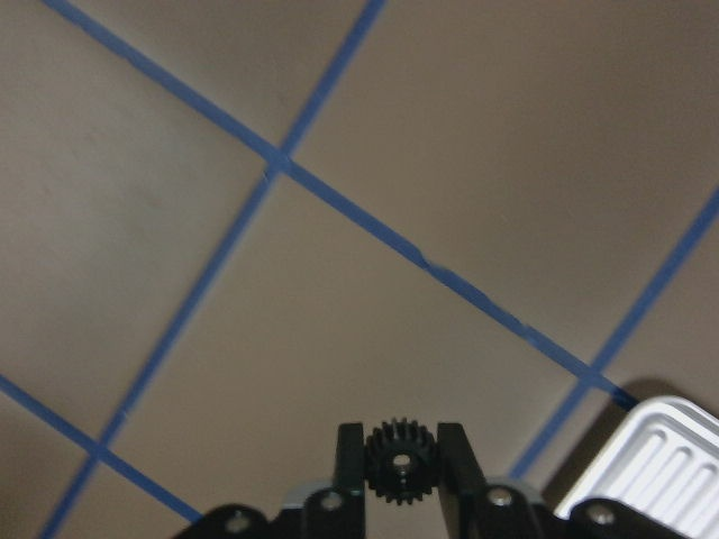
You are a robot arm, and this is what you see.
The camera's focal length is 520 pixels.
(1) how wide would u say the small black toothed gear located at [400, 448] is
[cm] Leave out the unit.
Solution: 2
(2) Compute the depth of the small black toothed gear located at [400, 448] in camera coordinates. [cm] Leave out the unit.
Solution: 14
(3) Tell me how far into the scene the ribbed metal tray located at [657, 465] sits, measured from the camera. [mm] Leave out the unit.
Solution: 336
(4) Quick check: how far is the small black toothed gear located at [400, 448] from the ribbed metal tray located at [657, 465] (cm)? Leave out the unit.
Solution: 28
